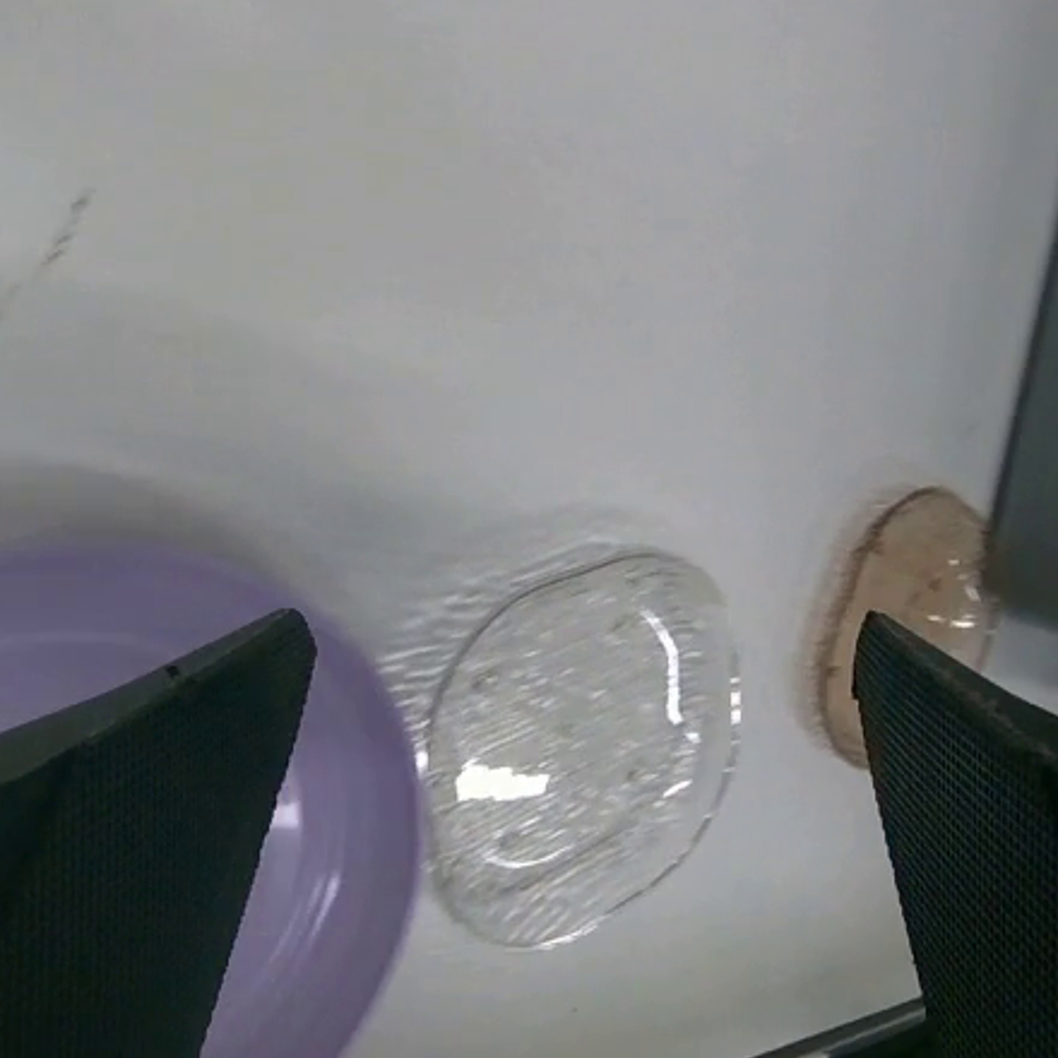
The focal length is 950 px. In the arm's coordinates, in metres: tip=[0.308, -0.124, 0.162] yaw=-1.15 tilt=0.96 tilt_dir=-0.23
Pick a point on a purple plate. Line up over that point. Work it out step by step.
Purple plate: pixel (87, 633)
Going straight down, the gripper lands at: (240, 508)
Gap right in the picture: about -0.043 m
Gap up in the picture: about -0.027 m
Picture right, in the arm's axes = (cos(yaw), sin(yaw)) = (cos(-1.15), sin(-1.15)) = (0.408, -0.913)
Picture up, in the arm's axes = (-sin(yaw), cos(yaw)) = (0.913, 0.408)
Move = gap right * picture right + gap up * picture up = -0.043 * (0.408, -0.913) + (-0.027) * (0.913, 0.408) = (-0.042, 0.028) m
New position = tip + move = (0.308, -0.124) + (-0.042, 0.028) = (0.266, -0.096) m
Distance to move = sqrt((-0.042)^2 + 0.028^2) = 0.050 m
Lined up to begin with (within 0.02 m)? 0.050 >= 0.02, so no
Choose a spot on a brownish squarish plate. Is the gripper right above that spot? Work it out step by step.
Brownish squarish plate: pixel (905, 597)
Going straight down, the gripper lands at: (240, 508)
Gap right in the picture: about 0.322 m
Gap up in the picture: about -0.077 m
Picture right, in the arm's axes = (cos(yaw), sin(yaw)) = (cos(-1.15), sin(-1.15)) = (0.408, -0.913)
Picture up, in the arm's axes = (-sin(yaw), cos(yaw)) = (0.913, 0.408)
Move = gap right * picture right + gap up * picture up = 0.322 * (0.408, -0.913) + (-0.077) * (0.913, 0.408) = (0.061, -0.325) m
New position = tip + move = (0.308, -0.124) + (0.061, -0.325) = (0.369, -0.449) m
Distance to move = sqrt(0.061^2 + (-0.325)^2) = 0.331 m
Lined up (within 0.02 m)? 0.331 >= 0.02, so no
